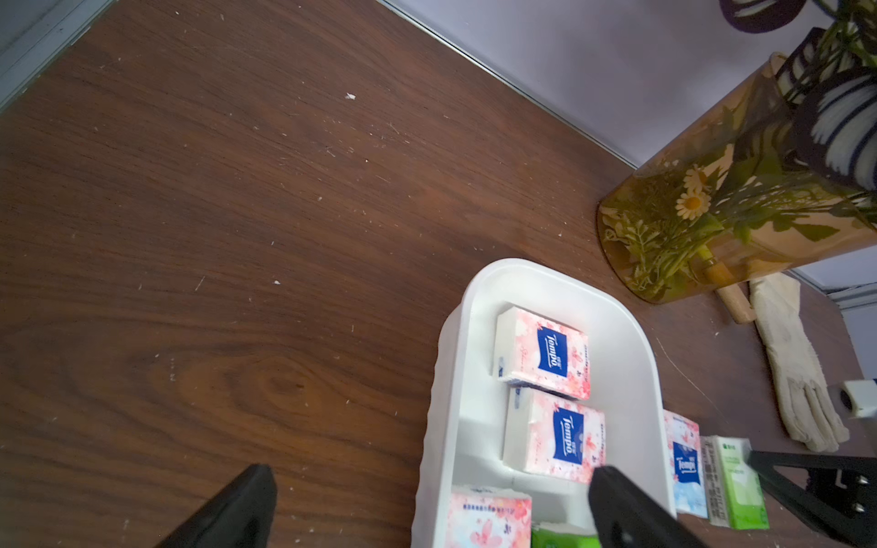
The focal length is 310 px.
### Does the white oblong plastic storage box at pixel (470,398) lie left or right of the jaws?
Pretty sure it's right.

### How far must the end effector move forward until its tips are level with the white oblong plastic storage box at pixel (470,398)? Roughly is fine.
It's 0.11 meters.

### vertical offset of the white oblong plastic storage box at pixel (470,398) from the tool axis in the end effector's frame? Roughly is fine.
It's 0.08 meters down in the gripper's frame.

